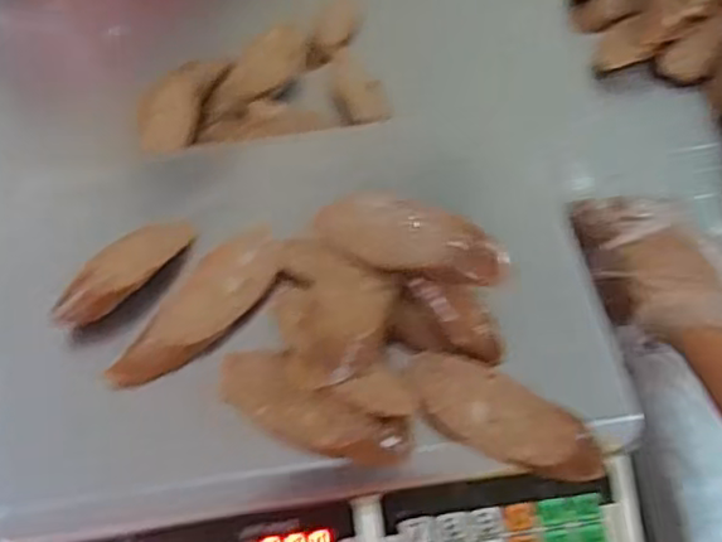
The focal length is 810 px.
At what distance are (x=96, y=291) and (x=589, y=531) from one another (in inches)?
11.42

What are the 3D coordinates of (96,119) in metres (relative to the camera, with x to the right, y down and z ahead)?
(-0.300, -0.172, 0.910)

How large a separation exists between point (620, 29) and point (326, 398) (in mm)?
480

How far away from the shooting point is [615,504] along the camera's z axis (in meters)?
0.426

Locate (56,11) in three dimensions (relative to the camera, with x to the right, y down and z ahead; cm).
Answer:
(-31.6, -26.8, 82.8)

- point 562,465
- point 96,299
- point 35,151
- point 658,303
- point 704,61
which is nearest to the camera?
point 562,465

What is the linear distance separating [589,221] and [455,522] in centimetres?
23.8

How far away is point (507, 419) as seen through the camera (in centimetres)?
39.2

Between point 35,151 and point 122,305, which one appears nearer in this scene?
point 122,305

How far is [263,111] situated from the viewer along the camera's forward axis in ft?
2.120

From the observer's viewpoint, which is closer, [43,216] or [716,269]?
[716,269]

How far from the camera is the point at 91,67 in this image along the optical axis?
87.9cm

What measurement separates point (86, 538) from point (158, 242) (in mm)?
161

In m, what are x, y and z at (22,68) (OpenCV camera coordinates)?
(-0.357, -0.213, 0.841)

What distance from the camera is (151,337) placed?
1.378 ft

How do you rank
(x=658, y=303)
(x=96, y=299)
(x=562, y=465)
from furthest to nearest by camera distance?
1. (x=658, y=303)
2. (x=96, y=299)
3. (x=562, y=465)

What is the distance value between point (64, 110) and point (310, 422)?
2.059 feet

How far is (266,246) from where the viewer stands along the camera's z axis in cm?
44.6

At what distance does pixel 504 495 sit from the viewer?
16.57 inches

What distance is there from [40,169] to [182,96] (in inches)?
12.40

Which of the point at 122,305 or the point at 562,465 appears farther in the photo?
the point at 122,305

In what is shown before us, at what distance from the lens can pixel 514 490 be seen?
0.423m

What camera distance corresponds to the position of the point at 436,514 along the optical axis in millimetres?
419
